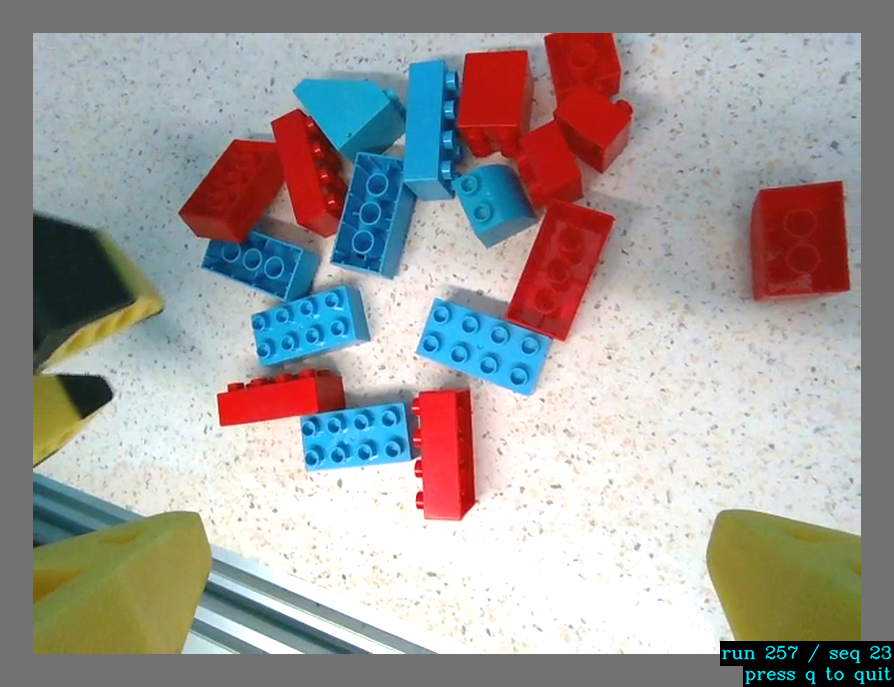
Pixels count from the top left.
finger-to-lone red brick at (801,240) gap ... 21.3 centimeters.
